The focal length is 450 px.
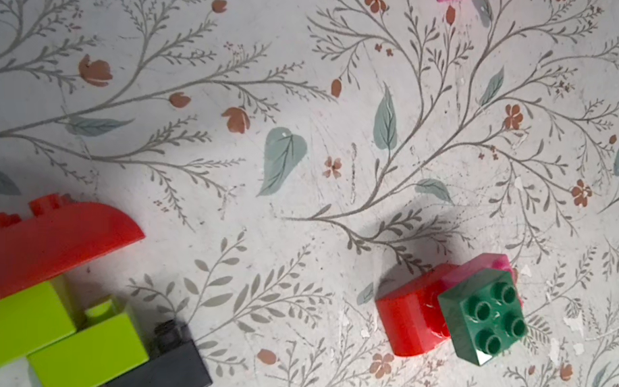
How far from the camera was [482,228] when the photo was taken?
0.850 ft

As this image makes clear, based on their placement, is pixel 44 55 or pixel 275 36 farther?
pixel 275 36

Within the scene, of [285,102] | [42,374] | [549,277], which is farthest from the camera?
[549,277]

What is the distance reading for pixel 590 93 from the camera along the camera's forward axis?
0.961 feet

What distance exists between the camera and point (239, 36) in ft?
0.737

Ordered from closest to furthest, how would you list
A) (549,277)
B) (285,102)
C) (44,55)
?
(44,55)
(285,102)
(549,277)

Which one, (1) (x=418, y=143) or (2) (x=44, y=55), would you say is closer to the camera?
(2) (x=44, y=55)

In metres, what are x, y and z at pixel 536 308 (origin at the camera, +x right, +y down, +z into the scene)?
(0.148, 0.070, 0.268)

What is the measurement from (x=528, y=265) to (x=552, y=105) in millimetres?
100

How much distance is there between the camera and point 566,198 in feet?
0.923

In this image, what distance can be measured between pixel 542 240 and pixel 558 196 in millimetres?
31

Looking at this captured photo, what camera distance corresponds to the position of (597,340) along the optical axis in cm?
28.4

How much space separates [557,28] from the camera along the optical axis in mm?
285

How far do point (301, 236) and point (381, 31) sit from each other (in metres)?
0.110

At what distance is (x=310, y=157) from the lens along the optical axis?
0.230m

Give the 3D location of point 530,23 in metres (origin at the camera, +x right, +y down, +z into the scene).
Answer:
(0.141, -0.101, 0.278)

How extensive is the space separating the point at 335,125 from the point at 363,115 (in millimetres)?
17

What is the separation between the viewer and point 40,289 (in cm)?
16.7

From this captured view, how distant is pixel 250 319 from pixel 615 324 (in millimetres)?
264

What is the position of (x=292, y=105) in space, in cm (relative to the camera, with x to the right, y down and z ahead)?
(-0.6, -3.9, 23.0)

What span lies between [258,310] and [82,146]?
0.095 m

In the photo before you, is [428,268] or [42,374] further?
[428,268]

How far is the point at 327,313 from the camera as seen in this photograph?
8.96 inches
